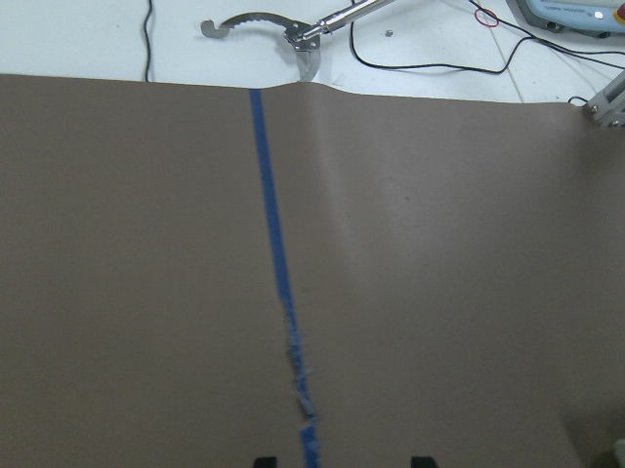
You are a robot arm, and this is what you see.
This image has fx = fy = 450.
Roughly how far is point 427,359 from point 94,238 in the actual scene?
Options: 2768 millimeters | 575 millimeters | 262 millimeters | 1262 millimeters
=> 262 millimeters
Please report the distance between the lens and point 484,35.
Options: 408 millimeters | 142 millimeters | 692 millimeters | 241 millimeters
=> 692 millimeters
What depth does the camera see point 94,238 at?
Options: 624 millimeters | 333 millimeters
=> 333 millimeters
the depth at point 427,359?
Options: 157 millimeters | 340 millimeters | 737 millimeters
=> 340 millimeters
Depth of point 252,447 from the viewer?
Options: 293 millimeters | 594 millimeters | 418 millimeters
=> 293 millimeters
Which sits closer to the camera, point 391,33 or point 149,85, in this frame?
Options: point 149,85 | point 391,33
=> point 149,85
